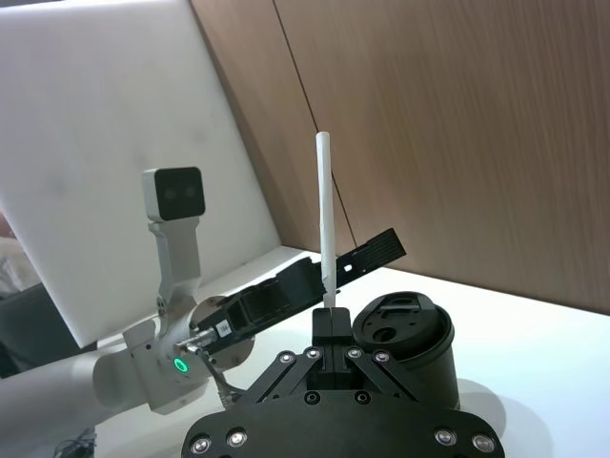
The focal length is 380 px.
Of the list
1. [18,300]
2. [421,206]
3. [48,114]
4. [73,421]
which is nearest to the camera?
[73,421]

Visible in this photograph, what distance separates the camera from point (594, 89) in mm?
306

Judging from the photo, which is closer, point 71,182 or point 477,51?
point 477,51

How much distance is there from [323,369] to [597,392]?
0.957 feet

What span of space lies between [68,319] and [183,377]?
2.040 feet

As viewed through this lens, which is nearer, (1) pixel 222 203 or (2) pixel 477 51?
(2) pixel 477 51

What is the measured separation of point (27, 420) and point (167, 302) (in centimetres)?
14.6

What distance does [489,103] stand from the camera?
0.385 metres

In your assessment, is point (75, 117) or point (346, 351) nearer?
point (346, 351)

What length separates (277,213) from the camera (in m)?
0.975

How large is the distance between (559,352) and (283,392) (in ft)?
1.123

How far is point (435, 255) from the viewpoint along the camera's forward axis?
55.7 cm

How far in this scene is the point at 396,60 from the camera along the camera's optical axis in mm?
459

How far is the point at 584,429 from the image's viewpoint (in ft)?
0.917

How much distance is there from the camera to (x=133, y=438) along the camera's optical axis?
0.476m

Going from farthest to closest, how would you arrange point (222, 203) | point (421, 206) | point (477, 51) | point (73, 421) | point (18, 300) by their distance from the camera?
point (18, 300) > point (222, 203) > point (421, 206) > point (477, 51) > point (73, 421)

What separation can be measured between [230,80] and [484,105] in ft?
2.073

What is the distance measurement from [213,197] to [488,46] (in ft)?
2.303

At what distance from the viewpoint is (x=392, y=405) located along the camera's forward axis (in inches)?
4.32

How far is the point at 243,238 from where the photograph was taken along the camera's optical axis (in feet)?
3.188

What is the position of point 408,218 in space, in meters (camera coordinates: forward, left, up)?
(0.570, -0.154, 0.017)

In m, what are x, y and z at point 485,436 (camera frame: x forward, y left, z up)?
(0.098, -0.047, -0.054)

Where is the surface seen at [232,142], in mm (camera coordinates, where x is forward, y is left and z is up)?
(935, 187, 217)
